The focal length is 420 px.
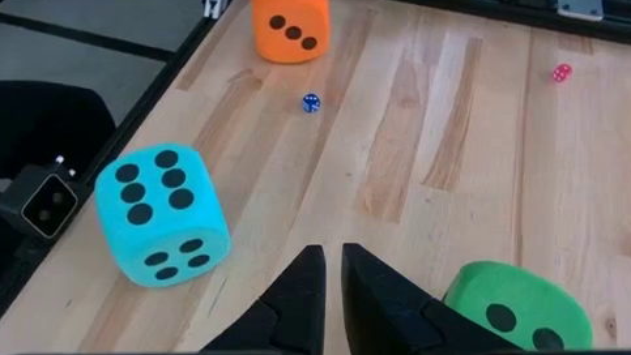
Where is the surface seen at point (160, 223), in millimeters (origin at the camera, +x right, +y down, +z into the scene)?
(-103, 31, 277)

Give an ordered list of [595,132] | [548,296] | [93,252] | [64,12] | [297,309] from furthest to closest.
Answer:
[64,12], [595,132], [93,252], [548,296], [297,309]

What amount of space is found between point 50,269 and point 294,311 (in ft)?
1.14

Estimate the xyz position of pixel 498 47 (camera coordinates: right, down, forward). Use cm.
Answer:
(21.6, -15.3, 51.5)

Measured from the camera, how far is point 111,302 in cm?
32.2

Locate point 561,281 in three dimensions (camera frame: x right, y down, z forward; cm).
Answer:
(19.7, 8.4, 34.4)

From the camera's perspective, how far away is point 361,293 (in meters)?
0.09

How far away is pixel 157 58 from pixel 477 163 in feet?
5.48

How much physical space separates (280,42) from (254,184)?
0.563 feet

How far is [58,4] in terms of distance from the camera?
6.574ft

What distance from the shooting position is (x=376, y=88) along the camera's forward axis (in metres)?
0.47

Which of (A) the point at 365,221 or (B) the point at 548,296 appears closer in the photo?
(B) the point at 548,296

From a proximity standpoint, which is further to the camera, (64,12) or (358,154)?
(64,12)

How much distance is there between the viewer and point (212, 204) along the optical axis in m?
0.29

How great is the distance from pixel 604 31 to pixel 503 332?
448mm

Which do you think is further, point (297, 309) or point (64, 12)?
point (64, 12)

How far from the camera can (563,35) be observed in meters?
0.53

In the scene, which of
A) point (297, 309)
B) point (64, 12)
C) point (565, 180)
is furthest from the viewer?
point (64, 12)

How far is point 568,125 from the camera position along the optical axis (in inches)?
17.47

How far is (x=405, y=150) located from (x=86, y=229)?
0.985 feet

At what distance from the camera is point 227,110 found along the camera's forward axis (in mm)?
446

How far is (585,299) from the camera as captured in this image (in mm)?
335

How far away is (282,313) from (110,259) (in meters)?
0.32
